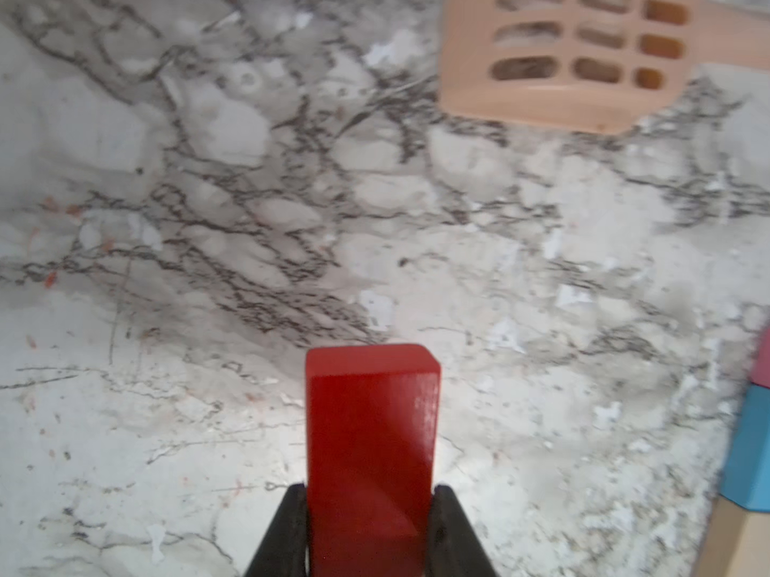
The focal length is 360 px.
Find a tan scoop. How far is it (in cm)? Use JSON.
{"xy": [572, 48], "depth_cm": 12.5}
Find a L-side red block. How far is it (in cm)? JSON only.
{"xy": [373, 387], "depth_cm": 7.6}
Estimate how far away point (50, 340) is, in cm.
12.8
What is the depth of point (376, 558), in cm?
8.4
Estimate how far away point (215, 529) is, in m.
0.149
